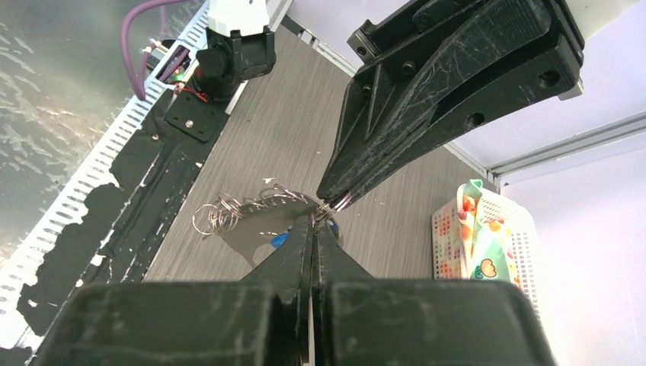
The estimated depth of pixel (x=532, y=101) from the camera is 0.144 metres.
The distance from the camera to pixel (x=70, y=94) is 0.422 metres.
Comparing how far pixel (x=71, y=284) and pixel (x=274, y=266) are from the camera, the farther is pixel (x=71, y=284).
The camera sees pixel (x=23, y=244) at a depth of 0.358 metres.
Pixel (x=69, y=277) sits 0.370 metres from the camera.
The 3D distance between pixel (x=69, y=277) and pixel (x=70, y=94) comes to 0.232 metres.
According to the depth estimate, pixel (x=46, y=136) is 0.396 metres from the camera.
